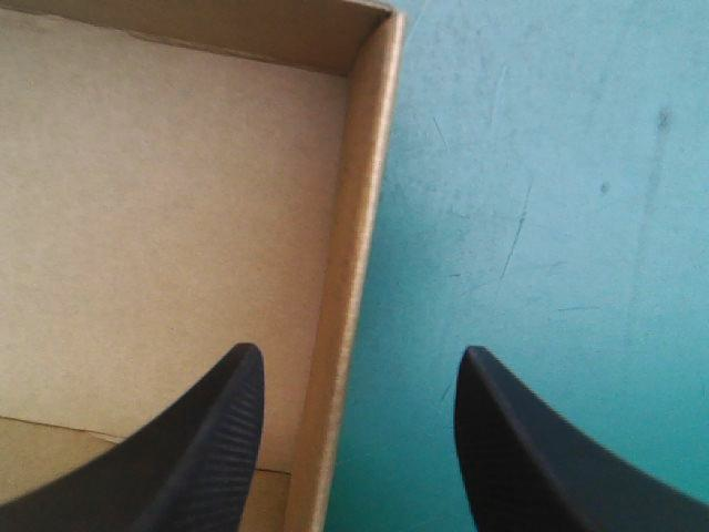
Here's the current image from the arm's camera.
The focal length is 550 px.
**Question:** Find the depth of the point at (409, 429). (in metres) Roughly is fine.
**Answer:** 0.25 metres

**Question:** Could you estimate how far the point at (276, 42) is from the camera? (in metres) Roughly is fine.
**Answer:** 0.20 metres

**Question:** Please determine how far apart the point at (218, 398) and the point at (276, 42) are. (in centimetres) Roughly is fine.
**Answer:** 15 centimetres

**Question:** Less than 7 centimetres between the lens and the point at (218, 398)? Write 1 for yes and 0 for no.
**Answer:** 0

